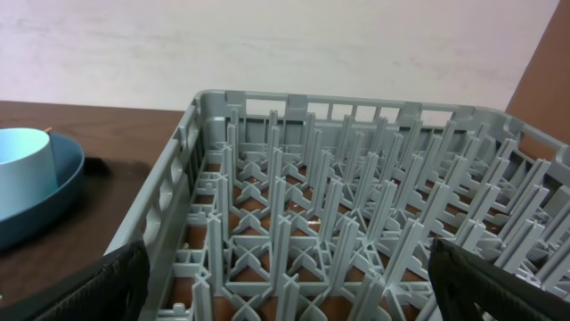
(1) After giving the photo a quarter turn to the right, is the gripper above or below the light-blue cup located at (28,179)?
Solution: Below.
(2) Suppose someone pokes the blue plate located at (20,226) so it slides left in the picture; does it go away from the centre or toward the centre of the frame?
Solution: Away from the centre.
